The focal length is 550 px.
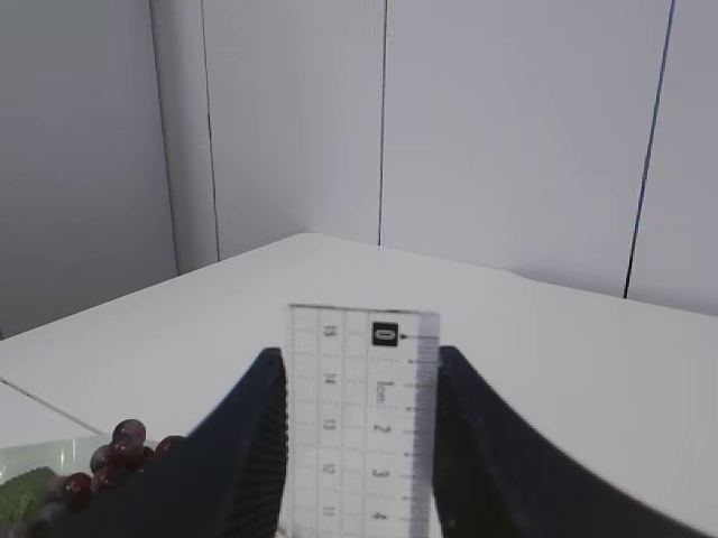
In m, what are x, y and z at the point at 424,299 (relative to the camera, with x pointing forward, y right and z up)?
(0.753, 0.087, -0.071)

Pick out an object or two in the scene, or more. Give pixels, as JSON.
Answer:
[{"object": "clear ruler", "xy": [362, 415]}]

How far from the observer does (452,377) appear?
100 mm

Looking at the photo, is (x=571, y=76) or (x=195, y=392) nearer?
(x=195, y=392)

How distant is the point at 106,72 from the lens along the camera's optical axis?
1.046m

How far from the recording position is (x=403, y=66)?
879 mm

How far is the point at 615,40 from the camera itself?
2.376 feet

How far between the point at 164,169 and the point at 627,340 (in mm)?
970

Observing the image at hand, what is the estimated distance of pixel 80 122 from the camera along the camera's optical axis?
1.017 meters

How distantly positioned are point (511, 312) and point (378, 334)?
2.084 ft

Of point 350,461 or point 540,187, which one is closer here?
point 350,461

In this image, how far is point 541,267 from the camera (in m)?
0.848

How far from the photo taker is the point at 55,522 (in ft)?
0.949

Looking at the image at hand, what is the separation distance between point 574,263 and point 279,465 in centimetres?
79.2

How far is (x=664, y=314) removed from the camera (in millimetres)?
712

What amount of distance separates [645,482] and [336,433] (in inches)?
15.41

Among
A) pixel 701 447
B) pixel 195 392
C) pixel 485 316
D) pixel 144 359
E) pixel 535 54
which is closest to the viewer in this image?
pixel 701 447

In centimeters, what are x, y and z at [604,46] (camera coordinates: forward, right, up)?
(73.3, 32.1, 26.6)
